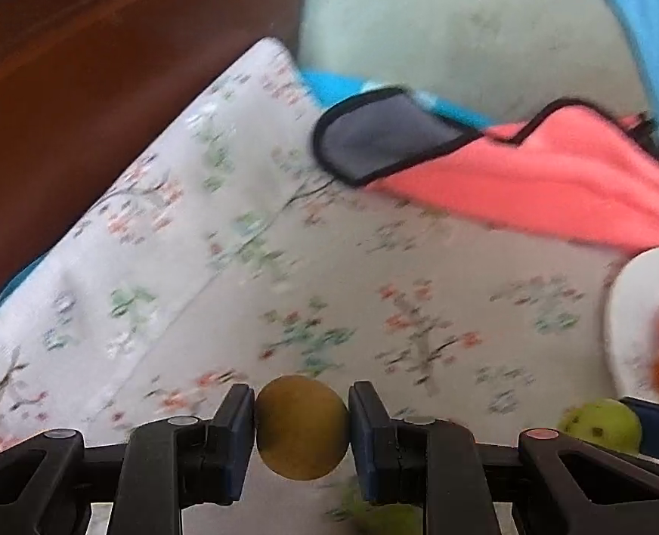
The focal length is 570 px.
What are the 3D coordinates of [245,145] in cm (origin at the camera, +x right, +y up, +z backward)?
(-4.6, 6.7, -30.4)

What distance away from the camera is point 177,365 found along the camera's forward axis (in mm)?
230

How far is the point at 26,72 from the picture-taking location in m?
0.18

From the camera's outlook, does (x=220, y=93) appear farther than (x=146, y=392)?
Yes

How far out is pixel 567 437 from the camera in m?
0.09

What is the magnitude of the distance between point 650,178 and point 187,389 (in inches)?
12.18

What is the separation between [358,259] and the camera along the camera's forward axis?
0.29 metres

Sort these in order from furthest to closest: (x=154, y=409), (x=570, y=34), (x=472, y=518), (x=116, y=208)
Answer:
(x=570, y=34) > (x=116, y=208) > (x=154, y=409) > (x=472, y=518)

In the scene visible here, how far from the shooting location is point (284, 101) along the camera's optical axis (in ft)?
1.12

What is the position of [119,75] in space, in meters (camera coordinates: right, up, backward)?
(-0.094, 0.087, -0.232)

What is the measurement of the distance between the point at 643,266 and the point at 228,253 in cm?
23.6

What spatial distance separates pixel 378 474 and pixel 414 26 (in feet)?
1.25

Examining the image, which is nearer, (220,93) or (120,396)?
(120,396)

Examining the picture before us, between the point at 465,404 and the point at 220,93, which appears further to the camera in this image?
the point at 220,93

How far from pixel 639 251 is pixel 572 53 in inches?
6.01

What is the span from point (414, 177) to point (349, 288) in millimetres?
80

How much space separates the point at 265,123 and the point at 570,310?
0.20 m

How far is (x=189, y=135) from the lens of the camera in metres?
0.27

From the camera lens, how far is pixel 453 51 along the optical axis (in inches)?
15.88

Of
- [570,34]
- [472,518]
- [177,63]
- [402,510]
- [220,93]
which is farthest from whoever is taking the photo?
[570,34]

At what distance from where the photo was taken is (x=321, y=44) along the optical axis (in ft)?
1.45

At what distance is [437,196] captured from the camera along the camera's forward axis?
0.31 metres

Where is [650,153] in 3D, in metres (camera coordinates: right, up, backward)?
(0.213, 0.075, -0.327)
